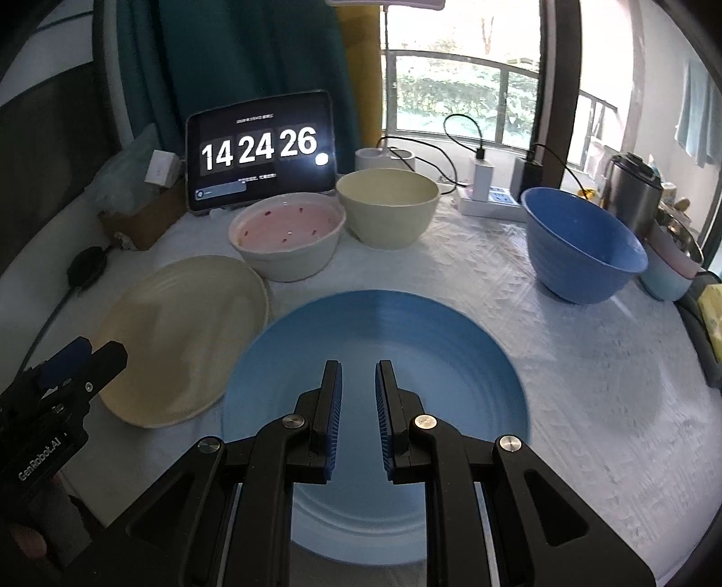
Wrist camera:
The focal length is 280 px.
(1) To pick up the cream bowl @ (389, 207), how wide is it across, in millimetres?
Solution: 96
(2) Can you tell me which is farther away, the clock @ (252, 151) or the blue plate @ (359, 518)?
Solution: clock
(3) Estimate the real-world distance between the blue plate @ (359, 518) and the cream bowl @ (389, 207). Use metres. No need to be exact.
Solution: 0.26
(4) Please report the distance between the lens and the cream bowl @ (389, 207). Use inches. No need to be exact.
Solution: 10
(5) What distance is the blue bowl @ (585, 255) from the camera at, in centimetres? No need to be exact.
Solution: 17
